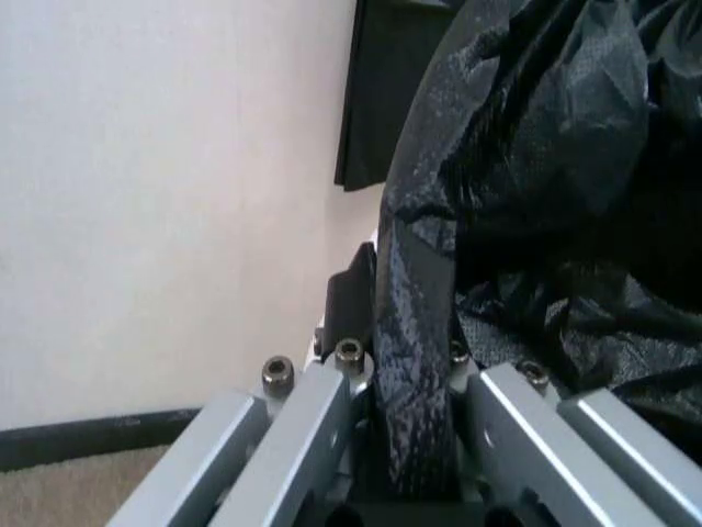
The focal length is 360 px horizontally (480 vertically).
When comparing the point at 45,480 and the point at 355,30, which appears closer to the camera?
the point at 355,30

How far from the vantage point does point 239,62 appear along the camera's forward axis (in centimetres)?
30.9

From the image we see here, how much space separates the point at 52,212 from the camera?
1.095 ft

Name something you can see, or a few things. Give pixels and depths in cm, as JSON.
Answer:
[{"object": "bag", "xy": [416, 329], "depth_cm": 8.8}]

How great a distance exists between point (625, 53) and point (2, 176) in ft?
1.463

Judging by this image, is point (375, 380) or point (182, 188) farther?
point (182, 188)

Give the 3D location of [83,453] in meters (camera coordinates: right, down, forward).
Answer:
(-0.371, 0.197, 0.483)

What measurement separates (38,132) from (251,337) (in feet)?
0.878

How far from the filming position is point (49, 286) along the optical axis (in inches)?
14.51

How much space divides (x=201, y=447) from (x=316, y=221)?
0.343m

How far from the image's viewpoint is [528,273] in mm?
152

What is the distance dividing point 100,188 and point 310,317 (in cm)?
25.7

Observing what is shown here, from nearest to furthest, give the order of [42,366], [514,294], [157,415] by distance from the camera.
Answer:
[514,294], [42,366], [157,415]

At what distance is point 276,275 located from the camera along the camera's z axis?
42.8 centimetres

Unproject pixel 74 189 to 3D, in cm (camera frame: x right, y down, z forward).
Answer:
(-26.1, -5.3, 32.8)

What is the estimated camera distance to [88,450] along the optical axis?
1.582 ft

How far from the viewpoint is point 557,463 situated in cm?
6.0

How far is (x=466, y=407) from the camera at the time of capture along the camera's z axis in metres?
0.088
